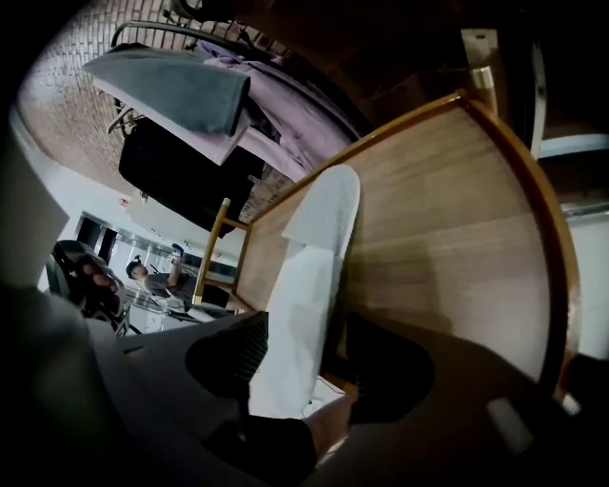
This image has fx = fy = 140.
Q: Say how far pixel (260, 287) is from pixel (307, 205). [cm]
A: About 23.8 cm apart.
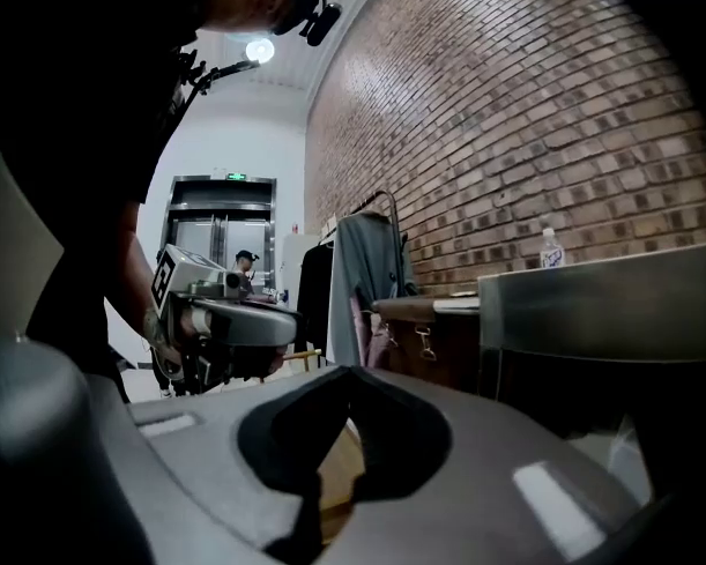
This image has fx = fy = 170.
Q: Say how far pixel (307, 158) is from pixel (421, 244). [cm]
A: About 321.4 cm apart.
